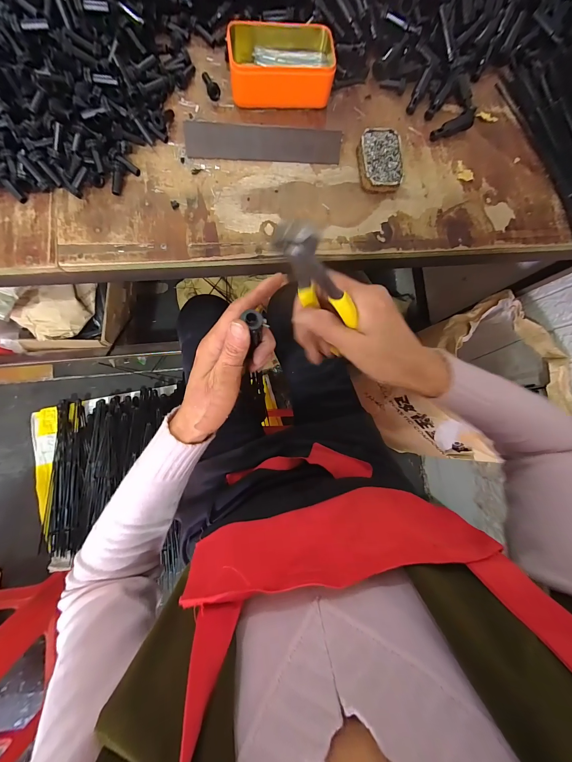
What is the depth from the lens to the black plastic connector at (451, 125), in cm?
43.9
